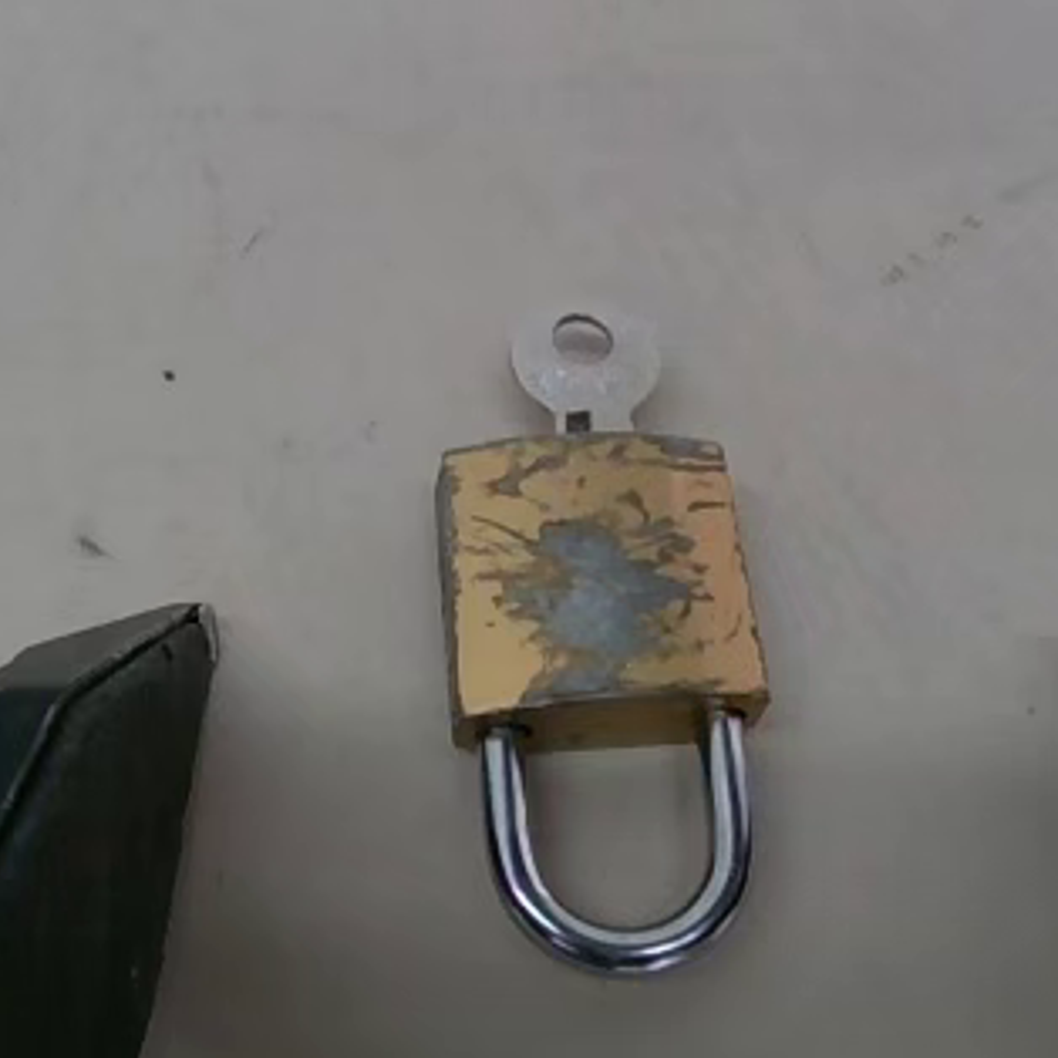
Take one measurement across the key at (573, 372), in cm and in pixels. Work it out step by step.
Actual span ≈ 1.2 cm
Edge pixels: (517, 372), (658, 372)
Apparent span = 658 - 517 = 141 px
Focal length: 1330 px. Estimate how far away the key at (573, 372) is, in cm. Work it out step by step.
Distance from the camera = focal length * actual span / apparent span = 1330 * 1.2 / 141 = 11.3 cm
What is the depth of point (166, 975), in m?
0.090
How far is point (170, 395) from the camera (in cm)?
11.1
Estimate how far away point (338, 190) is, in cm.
12.3
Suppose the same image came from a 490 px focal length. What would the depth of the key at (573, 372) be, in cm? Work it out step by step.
Distance from the camera = focal length * actual span / apparent span = 490 * 1.2 / 141 = 4.2 cm
